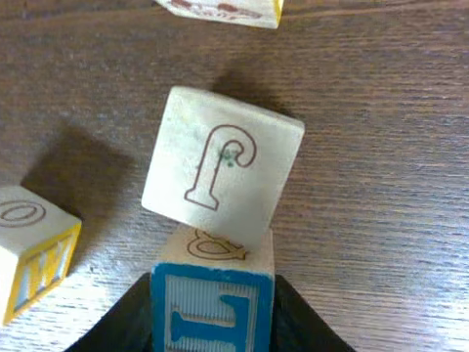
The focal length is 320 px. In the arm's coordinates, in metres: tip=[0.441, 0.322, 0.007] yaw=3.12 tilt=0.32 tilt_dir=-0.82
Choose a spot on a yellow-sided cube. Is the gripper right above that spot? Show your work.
Yellow-sided cube: pixel (4, 235)
Going straight down, the gripper lands at: (210, 291)
Gap right in the image ≈ -0.060 m
Gap up in the image ≈ 0.016 m
Image right, in the arm's axes = (cos(yaw), sin(yaw)) = (cos(3.12), sin(3.12)) = (-1.000, 0.022)
Image up, in the arm's axes = (-sin(yaw), cos(yaw)) = (-0.022, -1.000)
Move = gap right × image right + gap up × image up = -0.060 × (-1.000, 0.022) + 0.016 × (-0.022, -1.000) = (0.060, -0.017) m
Goal = tip + move = (0.441, 0.322) + (0.060, -0.017) = (0.501, 0.305) m
Distance to move = √(0.060² + (-0.017)²) = 0.062 m
Lined up (within 0.02 m)? 0.062 ≥ 0.02, so no
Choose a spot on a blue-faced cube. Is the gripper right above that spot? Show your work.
Blue-faced cube: pixel (212, 279)
Going straight down, the gripper lands at: (210, 291)
Gap right in the image ≈ 0.006 m
Gap up in the image ≈ 0.016 m
Image right, in the arm's axes = (cos(yaw), sin(yaw)) = (cos(3.12), sin(3.12)) = (-1.000, 0.022)
Image up, in the arm's axes = (-sin(yaw), cos(yaw)) = (-0.022, -1.000)
Move = gap right × image right + gap up × image up = 0.006 × (-1.000, 0.022) + 0.016 × (-0.022, -1.000) = (-0.006, -0.016) m
Goal = tip + move = (0.441, 0.322) + (-0.006, -0.016) = (0.435, 0.306) m
Distance to move = √((-0.006)² + (-0.016)²) = 0.017 m
Lined up (within 0.02 m)? 0.017 < 0.02, so yes
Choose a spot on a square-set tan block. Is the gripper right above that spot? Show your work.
Square-set tan block: pixel (228, 142)
Going straight down, the gripper lands at: (210, 291)
Gap right in the image ≈ 0.007 m
Gap up in the image ≈ 0.046 m
Image right, in the arm's axes = (cos(yaw), sin(yaw)) = (cos(3.12), sin(3.12)) = (-1.000, 0.022)
Image up, in the arm's axes = (-sin(yaw), cos(yaw)) = (-0.022, -1.000)
Move = gap right × image right + gap up × image up = 0.007 × (-1.000, 0.022) + 0.046 × (-0.022, -1.000) = (-0.008, -0.046) m
Goal = tip + move = (0.441, 0.322) + (-0.008, -0.046) = (0.433, 0.276) m
Distance to move = √((-0.008)² + (-0.046)²) = 0.047 m
Lined up (within 0.02 m)? 0.047 ≥ 0.02, so no
